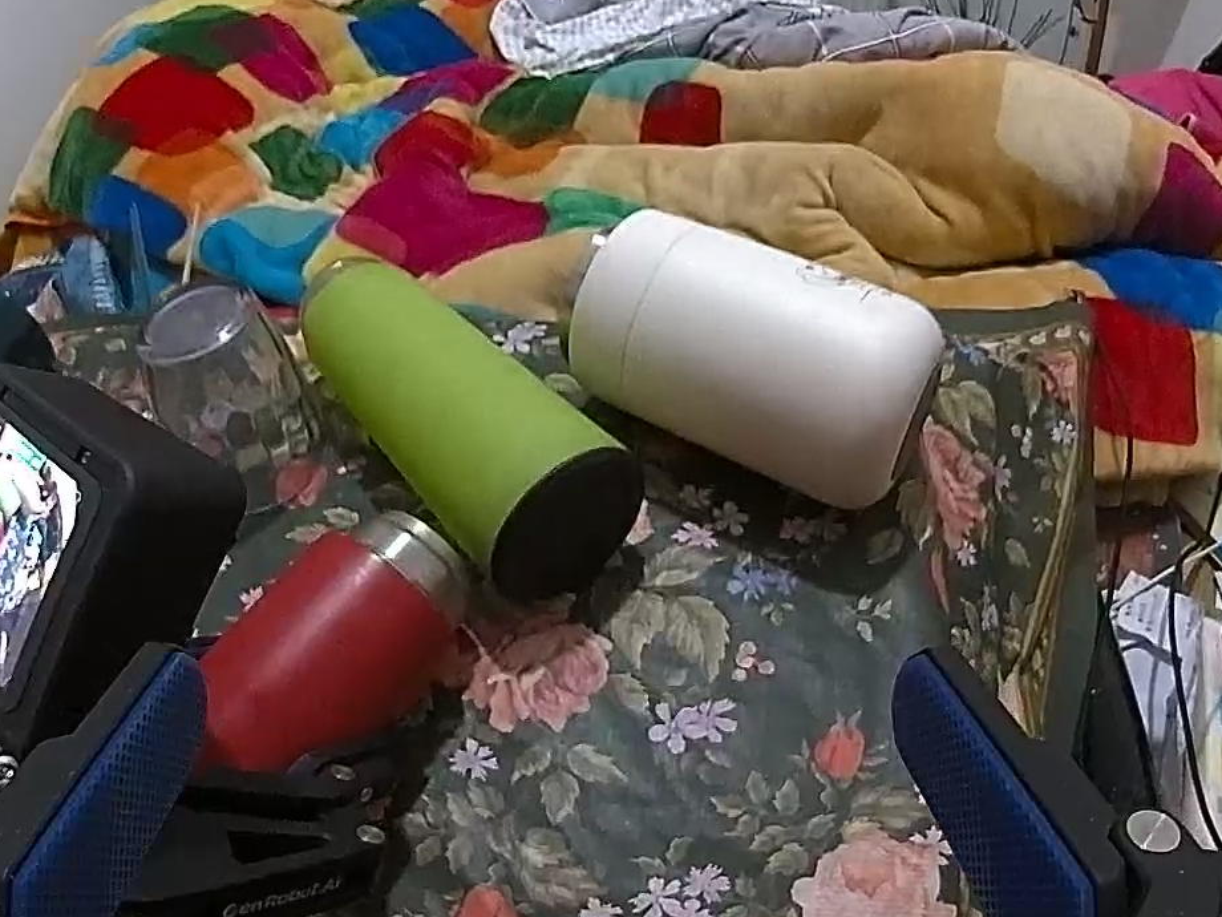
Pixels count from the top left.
**To touch the white bottle @ (800,371) and then the green bottle @ (526,485), should the gripper travel to the left or right?**
Left

**If the image is split into two equal columns numbered 0 and 1 from the right, which holds the white bottle @ (800,371), column 0 or column 1?**
Column 0

